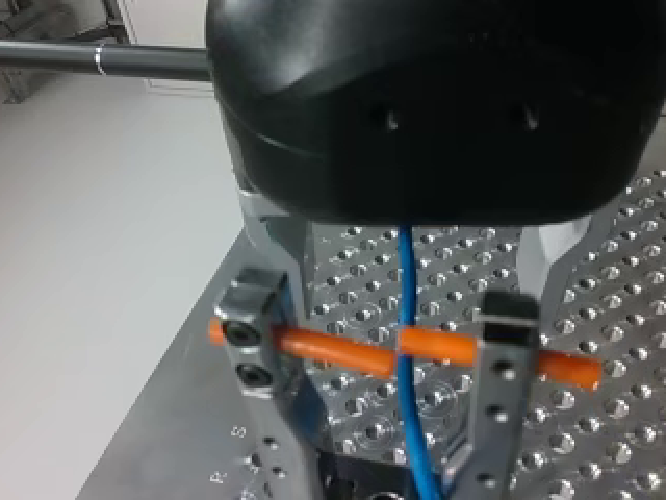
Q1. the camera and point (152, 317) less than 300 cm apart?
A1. Yep.

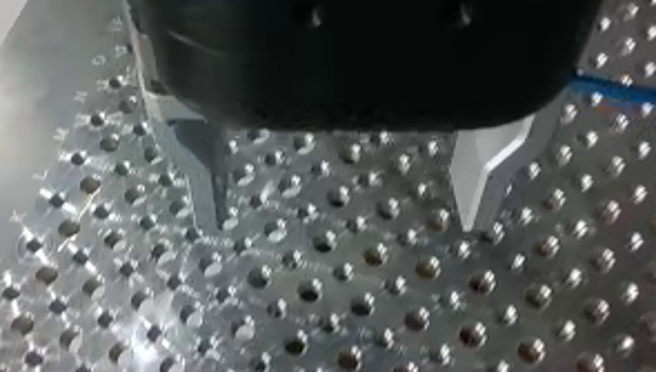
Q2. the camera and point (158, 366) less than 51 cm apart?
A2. Yep.

